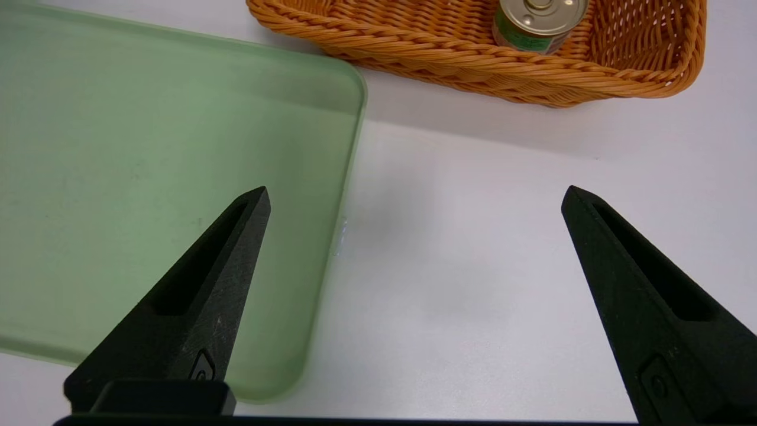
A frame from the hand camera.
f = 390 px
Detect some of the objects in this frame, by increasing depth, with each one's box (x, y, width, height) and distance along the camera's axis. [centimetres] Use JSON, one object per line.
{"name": "brown wicker basket", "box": [247, 0, 459, 107], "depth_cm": 28.9}
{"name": "green tray", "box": [0, 0, 365, 401], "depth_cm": 30.8}

